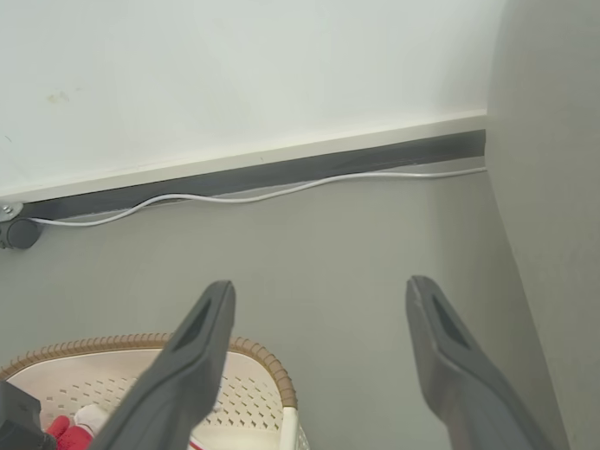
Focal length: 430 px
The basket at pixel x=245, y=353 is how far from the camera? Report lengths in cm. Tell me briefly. The range from the camera to the basket at pixel x=245, y=353 is 32.2 cm.
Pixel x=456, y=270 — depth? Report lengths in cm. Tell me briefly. The z-distance from the camera to pixel x=456, y=270 is 51.1 cm.
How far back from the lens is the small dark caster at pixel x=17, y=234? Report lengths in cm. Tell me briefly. Along the camera's viewing axis, the small dark caster at pixel x=17, y=234 is 76.6 cm out.
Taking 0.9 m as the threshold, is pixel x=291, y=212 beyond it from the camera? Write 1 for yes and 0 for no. 0
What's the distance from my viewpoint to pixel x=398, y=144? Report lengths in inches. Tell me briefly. Pixel x=398, y=144 lies at roughly 25.2 in from the camera.
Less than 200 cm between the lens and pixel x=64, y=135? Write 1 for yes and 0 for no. 1
